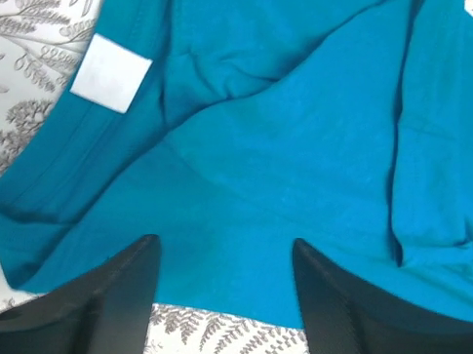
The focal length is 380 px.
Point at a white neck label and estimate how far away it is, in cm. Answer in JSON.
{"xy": [111, 73], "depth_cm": 15.4}
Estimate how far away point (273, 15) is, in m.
0.166
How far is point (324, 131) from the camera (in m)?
0.193
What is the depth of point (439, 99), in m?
0.202
